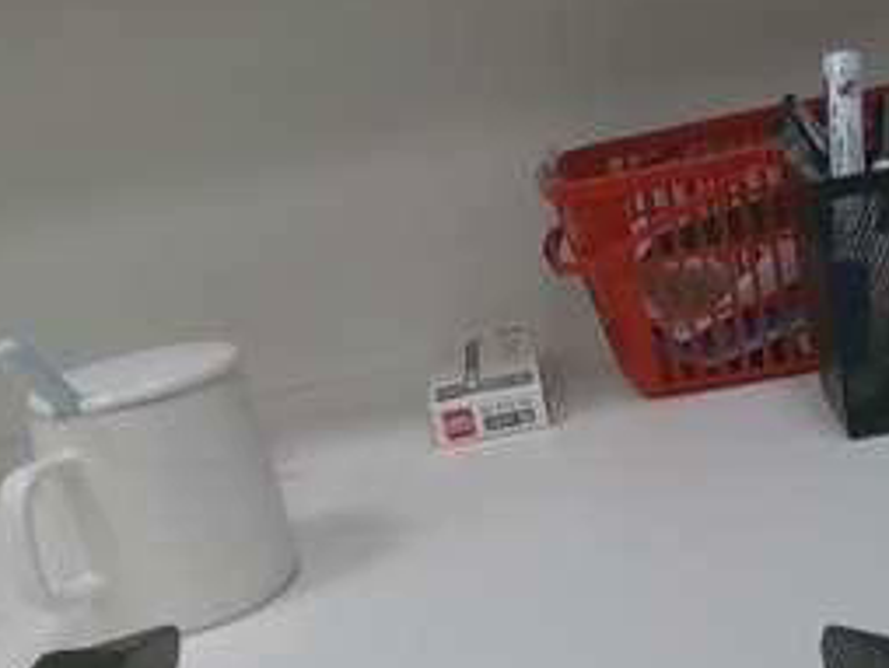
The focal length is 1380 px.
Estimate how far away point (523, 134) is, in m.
0.819
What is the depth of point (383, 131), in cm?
82.6
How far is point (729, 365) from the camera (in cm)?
68.1
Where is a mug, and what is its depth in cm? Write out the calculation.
Pixel: (141, 519)
Edge pixels: (9, 531), (270, 465)
Apparent span = sqrt((270 - 9)^2 + (531 - 465)^2) = 269 px
Physical span ≈ 9.9 cm
Distance from the camera = focal length * physical span / apparent span = 1380 * 9.9 / 269 = 50.8 cm
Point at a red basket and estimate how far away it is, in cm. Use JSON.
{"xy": [680, 222], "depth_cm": 64.2}
